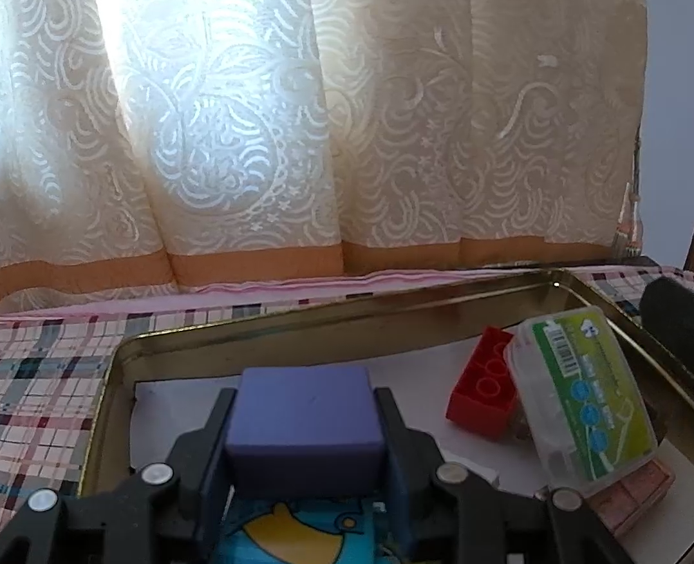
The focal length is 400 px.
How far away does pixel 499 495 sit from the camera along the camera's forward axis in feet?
0.240

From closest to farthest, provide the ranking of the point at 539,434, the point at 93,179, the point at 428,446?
the point at 428,446, the point at 539,434, the point at 93,179

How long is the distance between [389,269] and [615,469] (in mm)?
246

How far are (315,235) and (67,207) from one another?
20.2cm

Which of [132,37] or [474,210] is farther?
[474,210]

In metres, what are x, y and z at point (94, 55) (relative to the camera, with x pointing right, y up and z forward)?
(-0.163, 0.157, 0.192)

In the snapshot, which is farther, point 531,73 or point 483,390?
point 531,73

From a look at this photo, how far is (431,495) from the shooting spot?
0.073 m

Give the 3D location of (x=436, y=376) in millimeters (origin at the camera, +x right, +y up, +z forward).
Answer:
(53, -54, 220)

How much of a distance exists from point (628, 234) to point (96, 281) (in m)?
0.582

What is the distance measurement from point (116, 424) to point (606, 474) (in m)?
0.210

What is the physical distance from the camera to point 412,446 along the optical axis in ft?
0.291

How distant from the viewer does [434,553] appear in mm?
65

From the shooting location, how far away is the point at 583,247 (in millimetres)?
365

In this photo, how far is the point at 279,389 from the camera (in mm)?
107

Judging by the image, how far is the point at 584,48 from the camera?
24.5 centimetres

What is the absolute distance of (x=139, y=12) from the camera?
7.45 inches

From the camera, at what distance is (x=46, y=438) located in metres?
0.168

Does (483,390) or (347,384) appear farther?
(483,390)

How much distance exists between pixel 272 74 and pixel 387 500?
241 millimetres

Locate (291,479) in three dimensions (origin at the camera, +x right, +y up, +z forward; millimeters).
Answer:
(-13, -49, 89)

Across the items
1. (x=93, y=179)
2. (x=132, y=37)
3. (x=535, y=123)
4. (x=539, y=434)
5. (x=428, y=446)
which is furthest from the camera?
(x=535, y=123)
